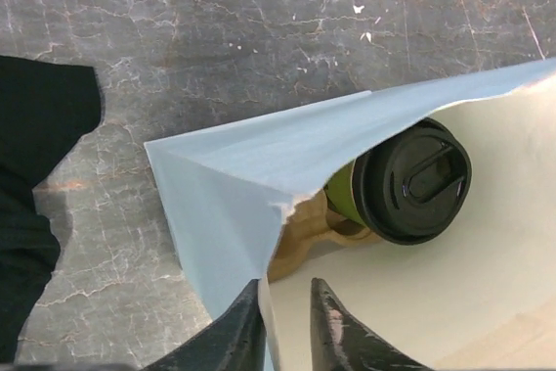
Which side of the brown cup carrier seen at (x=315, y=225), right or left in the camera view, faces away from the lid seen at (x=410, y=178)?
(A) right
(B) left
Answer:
(B)
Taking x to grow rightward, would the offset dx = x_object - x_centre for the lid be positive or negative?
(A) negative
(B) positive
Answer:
(B)
